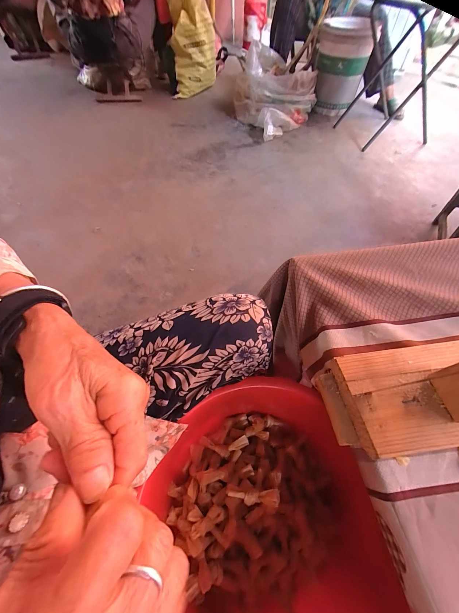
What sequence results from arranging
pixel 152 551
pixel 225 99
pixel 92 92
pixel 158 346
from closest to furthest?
1. pixel 152 551
2. pixel 158 346
3. pixel 225 99
4. pixel 92 92

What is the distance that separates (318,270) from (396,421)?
189mm

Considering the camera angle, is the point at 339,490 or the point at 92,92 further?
the point at 92,92

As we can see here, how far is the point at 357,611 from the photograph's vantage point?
31.0 cm

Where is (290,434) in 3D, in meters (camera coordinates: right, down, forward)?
(0.115, 0.243, 0.460)

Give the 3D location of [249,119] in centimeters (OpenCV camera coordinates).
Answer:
(11.5, -105.6, 137.1)

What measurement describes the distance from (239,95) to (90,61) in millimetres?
1030

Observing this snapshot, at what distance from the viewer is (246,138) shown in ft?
4.386

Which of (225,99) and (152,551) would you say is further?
(225,99)

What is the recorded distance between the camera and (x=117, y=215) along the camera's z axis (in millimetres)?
1038

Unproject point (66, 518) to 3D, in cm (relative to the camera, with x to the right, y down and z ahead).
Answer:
(-7.7, 10.0, 11.5)

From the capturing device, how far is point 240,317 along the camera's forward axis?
10.65 inches

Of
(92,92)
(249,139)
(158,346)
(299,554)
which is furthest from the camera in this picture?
(92,92)

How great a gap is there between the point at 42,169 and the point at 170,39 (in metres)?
1.241

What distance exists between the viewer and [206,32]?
1.640 meters

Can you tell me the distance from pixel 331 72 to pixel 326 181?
0.706 m

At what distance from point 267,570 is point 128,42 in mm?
2396

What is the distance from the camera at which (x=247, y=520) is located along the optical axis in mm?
365

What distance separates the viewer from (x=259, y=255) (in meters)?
0.895

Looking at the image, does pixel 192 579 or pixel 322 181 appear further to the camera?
pixel 322 181

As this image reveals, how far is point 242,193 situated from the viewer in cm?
106.9

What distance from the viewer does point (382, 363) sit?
23.7cm

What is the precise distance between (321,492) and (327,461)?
49mm
